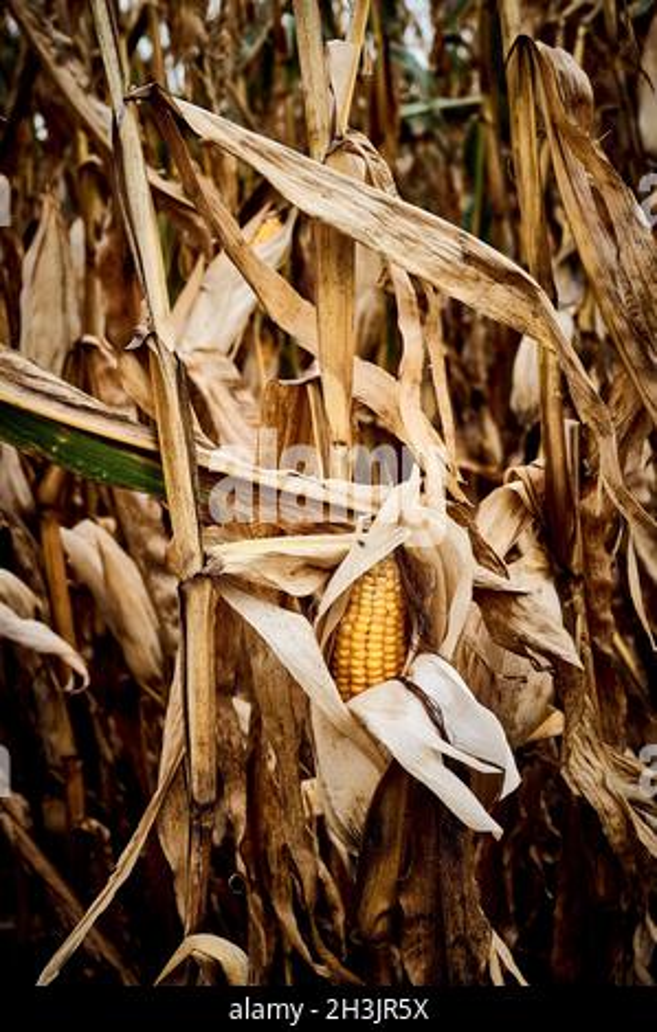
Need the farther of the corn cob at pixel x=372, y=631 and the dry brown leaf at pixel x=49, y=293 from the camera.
dry brown leaf
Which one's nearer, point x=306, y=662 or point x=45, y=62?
point x=306, y=662
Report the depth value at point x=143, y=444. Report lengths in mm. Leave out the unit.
1133
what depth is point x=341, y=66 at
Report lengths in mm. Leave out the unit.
1161
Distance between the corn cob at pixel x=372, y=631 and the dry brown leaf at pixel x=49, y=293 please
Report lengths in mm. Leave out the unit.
586
